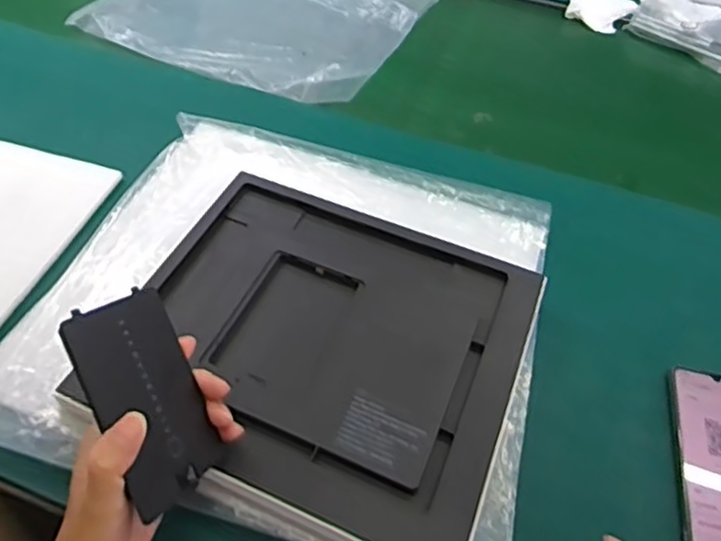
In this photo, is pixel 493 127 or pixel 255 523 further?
pixel 493 127

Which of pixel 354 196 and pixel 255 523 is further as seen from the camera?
pixel 354 196

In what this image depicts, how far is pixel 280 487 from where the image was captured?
459 mm

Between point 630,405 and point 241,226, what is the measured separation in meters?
0.356

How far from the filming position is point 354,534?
1.479ft

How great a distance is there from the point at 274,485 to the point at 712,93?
0.715m

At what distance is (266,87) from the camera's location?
0.737 meters

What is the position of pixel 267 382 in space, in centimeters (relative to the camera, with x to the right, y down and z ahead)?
(-6.8, 7.9, 50.3)

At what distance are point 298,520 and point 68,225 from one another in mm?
338

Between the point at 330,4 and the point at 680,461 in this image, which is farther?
the point at 330,4

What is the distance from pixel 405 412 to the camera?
0.485 metres

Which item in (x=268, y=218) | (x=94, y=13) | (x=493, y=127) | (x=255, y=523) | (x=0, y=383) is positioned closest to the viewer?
(x=255, y=523)

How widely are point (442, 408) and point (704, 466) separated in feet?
0.632

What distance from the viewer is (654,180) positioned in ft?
2.273

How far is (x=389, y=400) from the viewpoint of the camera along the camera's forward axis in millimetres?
490

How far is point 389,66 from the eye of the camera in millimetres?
796

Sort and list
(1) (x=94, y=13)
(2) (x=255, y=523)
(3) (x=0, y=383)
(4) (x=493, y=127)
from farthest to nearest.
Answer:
(1) (x=94, y=13) > (4) (x=493, y=127) > (3) (x=0, y=383) > (2) (x=255, y=523)

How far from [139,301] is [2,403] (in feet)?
0.501

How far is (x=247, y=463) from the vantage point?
1.506 ft

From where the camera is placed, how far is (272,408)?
0.489 meters

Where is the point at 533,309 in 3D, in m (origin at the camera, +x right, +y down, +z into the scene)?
(0.141, 0.029, 0.537)

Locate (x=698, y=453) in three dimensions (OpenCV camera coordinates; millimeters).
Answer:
(247, 130, 495)

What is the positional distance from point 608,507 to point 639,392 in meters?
0.096
